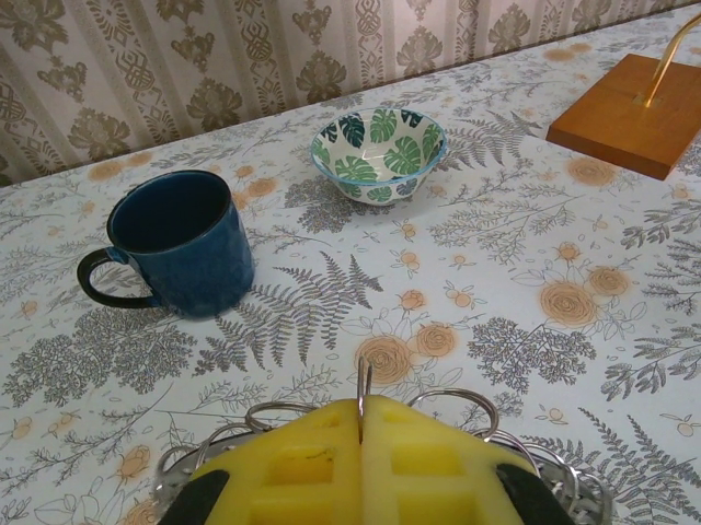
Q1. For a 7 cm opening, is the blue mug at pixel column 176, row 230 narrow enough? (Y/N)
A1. N.

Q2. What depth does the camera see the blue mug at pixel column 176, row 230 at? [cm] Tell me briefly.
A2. 34.7 cm, roughly.

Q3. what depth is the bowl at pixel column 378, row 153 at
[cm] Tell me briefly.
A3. 44.3 cm, roughly.

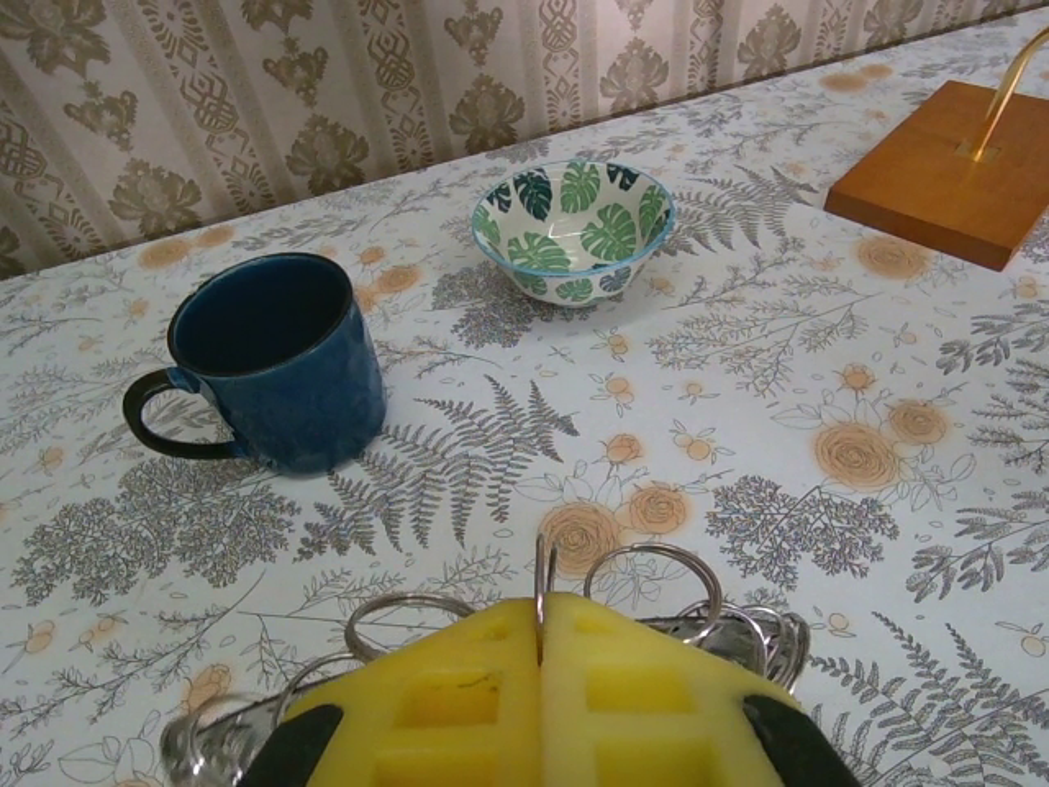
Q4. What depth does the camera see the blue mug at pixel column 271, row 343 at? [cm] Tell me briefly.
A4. 34.8 cm, roughly.

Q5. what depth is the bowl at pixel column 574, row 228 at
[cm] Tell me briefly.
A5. 44.2 cm, roughly.

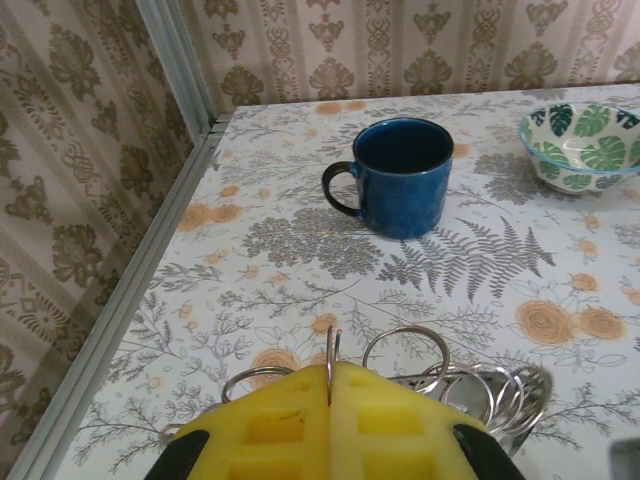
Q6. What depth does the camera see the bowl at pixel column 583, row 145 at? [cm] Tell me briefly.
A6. 42.1 cm, roughly.

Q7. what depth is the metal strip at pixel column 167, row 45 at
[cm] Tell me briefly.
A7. 54.2 cm, roughly.

